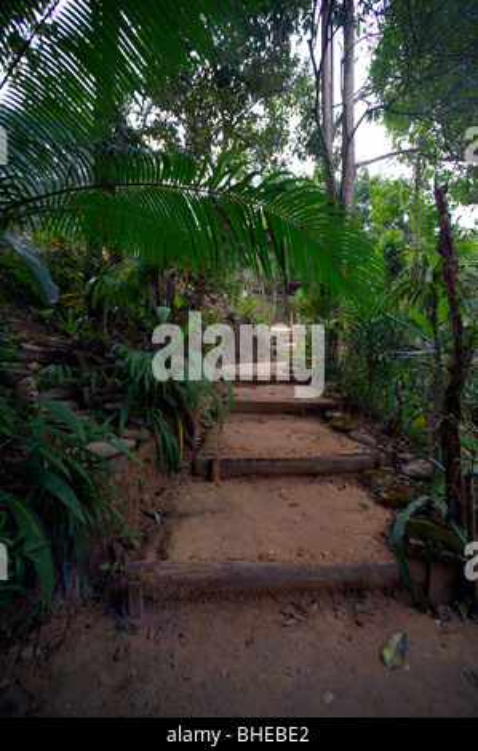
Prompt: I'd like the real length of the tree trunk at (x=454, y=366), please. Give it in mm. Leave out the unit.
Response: 1538

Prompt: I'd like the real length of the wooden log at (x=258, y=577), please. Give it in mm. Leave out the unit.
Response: 1290

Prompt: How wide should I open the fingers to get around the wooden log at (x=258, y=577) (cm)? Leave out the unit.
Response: 12.1

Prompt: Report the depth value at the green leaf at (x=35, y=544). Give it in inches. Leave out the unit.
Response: 60.7

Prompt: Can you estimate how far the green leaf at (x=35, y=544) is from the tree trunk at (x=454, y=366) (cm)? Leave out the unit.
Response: 191.2

